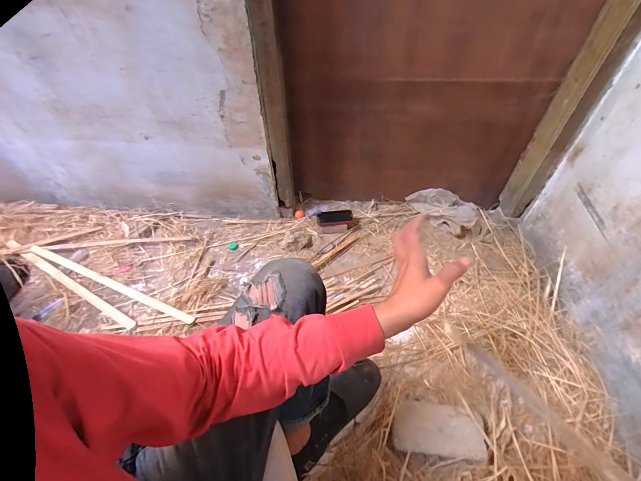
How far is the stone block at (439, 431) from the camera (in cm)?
76.5
